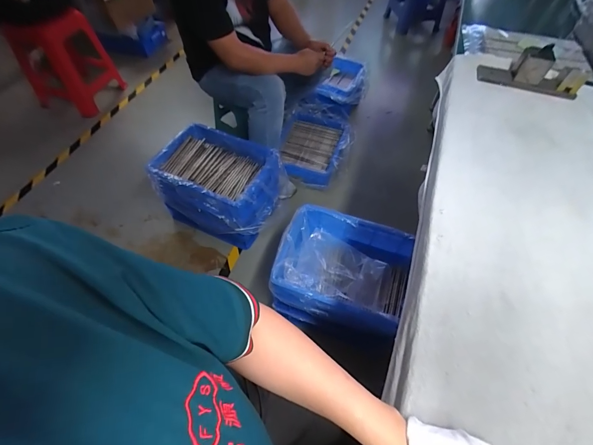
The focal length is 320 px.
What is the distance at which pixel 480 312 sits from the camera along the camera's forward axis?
0.42 metres

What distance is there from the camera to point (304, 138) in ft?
5.18

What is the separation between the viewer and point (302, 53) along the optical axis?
1094 mm

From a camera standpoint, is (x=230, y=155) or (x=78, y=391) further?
(x=230, y=155)

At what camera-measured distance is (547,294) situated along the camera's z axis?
435mm

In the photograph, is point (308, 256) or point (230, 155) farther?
point (230, 155)

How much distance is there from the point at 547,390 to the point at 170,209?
1.25 meters

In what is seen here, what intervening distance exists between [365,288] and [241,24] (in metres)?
0.96

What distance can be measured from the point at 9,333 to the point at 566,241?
64.3 cm

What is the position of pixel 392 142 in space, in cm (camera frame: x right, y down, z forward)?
(52.5, -43.5, 173.0)

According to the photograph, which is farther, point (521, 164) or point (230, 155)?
point (230, 155)

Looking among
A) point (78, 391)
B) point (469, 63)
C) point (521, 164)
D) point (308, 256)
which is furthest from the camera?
point (308, 256)

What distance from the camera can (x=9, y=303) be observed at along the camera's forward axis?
0.15 meters

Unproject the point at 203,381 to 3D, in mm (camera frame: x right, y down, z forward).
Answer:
(-66, 113, 225)

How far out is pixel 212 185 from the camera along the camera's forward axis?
1.18m

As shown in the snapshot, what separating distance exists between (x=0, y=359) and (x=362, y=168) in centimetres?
166.0

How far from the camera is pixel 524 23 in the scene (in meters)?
1.19

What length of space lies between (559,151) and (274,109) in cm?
79.3

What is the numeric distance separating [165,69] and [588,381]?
2.05 m

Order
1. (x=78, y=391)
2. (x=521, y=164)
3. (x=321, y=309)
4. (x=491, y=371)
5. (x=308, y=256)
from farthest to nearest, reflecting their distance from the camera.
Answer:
(x=308, y=256), (x=321, y=309), (x=521, y=164), (x=491, y=371), (x=78, y=391)

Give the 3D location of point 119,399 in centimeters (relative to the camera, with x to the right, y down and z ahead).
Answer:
(-9.6, 9.6, 17.1)

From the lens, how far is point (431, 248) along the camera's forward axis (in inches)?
18.59

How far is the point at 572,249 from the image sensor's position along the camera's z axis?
47.9cm
